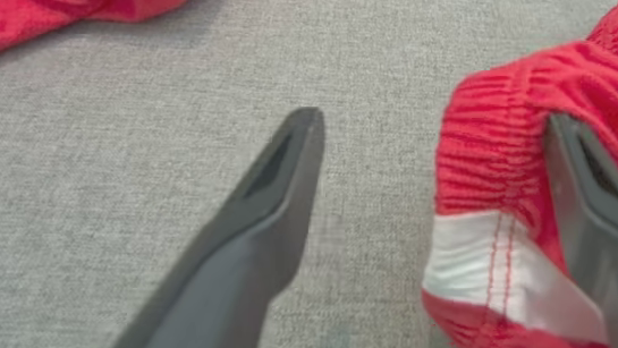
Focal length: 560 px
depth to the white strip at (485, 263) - 11.2 cm
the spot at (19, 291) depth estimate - 17.1 cm
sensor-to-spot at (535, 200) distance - 10.7 cm
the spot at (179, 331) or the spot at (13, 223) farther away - The spot at (13, 223)
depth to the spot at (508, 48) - 22.7 cm
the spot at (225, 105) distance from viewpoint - 21.0 cm
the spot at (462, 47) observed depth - 22.7 cm
